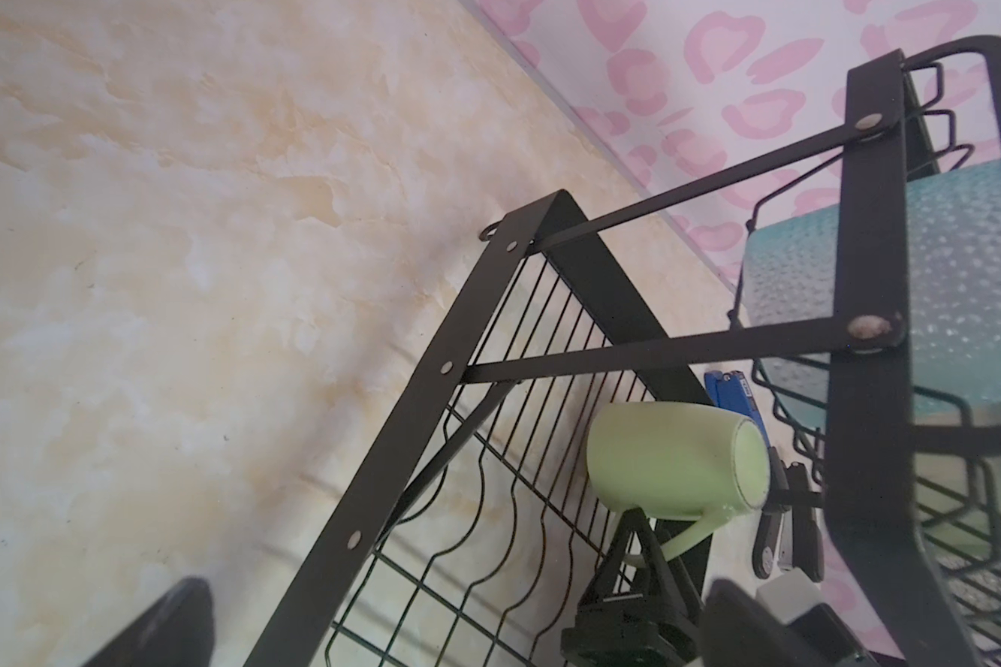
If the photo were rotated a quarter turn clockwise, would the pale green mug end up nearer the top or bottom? Bottom
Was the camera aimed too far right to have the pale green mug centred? No
